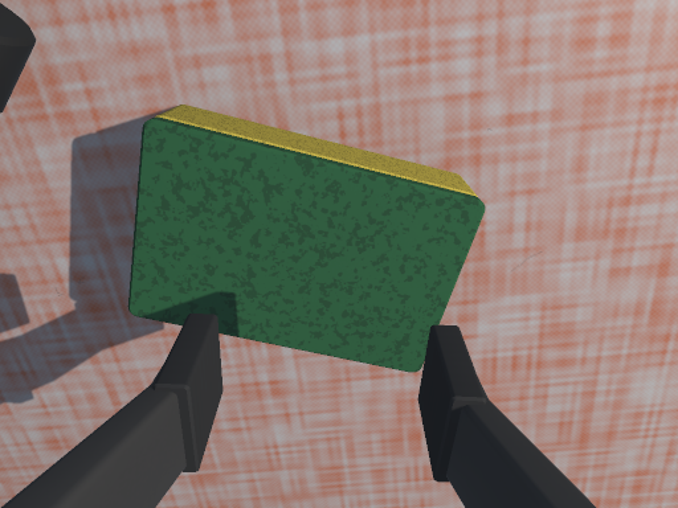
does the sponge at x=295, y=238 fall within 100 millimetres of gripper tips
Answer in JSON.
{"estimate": true}
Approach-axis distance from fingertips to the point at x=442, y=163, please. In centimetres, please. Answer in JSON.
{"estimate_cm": 9}
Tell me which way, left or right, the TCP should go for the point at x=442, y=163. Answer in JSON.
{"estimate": "right"}
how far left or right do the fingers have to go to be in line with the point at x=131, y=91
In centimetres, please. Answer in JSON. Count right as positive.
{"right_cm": -7}
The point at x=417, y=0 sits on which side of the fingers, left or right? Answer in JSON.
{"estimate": "right"}
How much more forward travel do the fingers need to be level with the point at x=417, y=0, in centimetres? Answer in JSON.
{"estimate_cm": 9}
